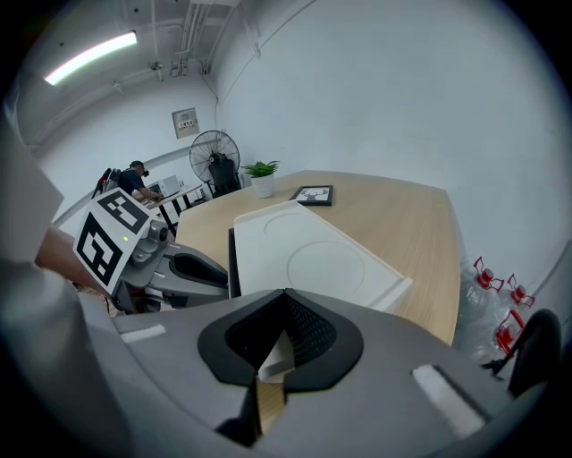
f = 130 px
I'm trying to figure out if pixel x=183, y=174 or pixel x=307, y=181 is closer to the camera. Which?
pixel x=307, y=181
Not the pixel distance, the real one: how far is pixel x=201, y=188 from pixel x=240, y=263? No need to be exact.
2.8 meters
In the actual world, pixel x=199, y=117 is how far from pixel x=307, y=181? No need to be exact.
2.8 meters
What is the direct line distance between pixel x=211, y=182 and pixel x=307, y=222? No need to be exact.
2.6 meters
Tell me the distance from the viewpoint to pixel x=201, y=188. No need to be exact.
2.3 meters
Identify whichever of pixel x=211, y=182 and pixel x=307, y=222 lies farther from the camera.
pixel x=211, y=182
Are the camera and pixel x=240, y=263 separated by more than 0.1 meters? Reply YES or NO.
YES
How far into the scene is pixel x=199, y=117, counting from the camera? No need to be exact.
1.9 meters
